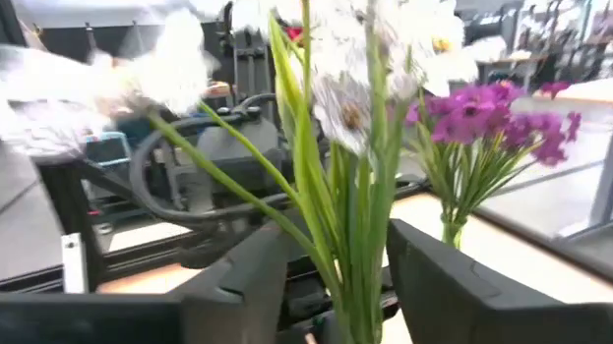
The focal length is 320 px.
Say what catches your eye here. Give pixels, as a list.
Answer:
- stems [353, 253]

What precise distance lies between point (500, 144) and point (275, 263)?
36.9 cm

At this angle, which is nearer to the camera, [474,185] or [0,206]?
[474,185]

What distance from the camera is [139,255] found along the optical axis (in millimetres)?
605

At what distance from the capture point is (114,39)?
12.428ft

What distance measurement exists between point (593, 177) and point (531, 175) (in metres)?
0.439

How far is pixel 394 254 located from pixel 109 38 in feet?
15.298

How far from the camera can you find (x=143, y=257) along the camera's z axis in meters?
0.601

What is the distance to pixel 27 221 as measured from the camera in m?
2.723

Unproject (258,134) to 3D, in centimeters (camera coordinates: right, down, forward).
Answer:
(-3.6, -2.8, 23.9)

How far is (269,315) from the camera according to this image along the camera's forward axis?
7.7 centimetres

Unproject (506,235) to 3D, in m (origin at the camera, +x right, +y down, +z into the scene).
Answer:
(0.378, 0.120, 0.595)

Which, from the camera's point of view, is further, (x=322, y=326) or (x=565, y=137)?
(x=565, y=137)

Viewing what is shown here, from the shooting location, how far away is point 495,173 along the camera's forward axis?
386mm

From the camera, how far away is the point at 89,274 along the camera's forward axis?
0.532 metres

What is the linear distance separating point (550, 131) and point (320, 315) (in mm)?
335

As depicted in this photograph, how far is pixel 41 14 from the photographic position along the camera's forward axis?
3.707 metres

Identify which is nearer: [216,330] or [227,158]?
[216,330]
